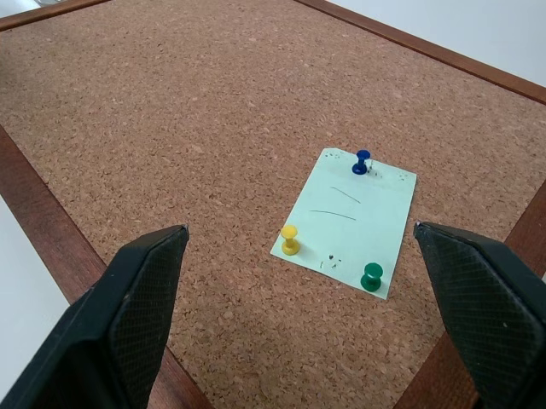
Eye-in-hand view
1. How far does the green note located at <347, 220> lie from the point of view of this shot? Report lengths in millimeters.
Roughly 153 millimeters.
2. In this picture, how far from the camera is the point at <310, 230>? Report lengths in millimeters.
Roughly 150 millimeters.
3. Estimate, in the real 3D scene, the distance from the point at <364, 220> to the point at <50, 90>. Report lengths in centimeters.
Roughly 20.8 centimeters.
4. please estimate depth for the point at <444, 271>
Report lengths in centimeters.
Roughly 8.7 centimeters.
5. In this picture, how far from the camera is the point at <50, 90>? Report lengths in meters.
Roughly 0.212 meters.
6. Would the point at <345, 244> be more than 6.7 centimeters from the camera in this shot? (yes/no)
Yes.
